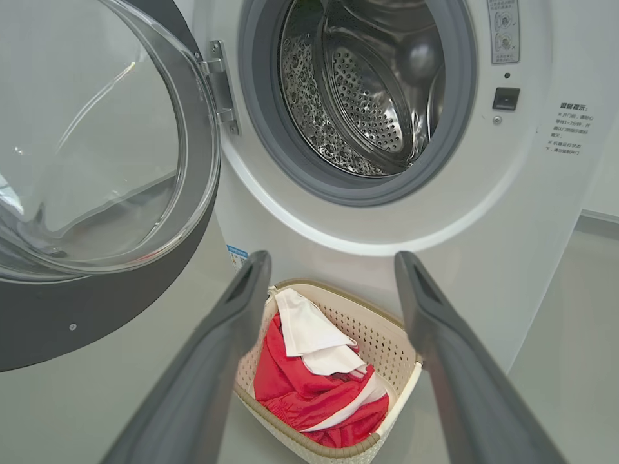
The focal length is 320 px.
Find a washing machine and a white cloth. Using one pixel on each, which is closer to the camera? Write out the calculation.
Washing machine: pixel (376, 127), depth: about 74.3 cm
White cloth: pixel (316, 342), depth: about 50.0 cm
Depths: 50.0 < 74.3
Closer: white cloth
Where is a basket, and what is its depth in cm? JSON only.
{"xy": [362, 321], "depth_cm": 51.4}
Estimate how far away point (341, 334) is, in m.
0.511
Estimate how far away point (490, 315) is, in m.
0.410
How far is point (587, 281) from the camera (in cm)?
69.9
